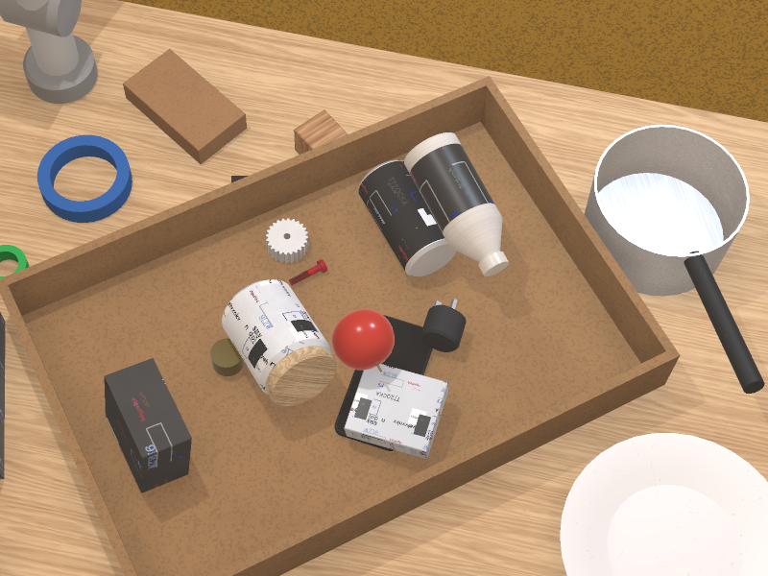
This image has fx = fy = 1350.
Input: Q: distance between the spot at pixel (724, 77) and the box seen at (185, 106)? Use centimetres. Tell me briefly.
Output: 66 centimeters or so.
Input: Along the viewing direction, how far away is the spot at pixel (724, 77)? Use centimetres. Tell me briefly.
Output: Roughly 168 centimeters.
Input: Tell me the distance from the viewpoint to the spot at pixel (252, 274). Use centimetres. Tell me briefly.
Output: About 152 centimeters.
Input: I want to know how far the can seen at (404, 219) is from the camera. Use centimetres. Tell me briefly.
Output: It's roughly 148 centimeters from the lens.
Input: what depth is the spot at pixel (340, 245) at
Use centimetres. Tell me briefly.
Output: I'd estimate 154 centimeters.
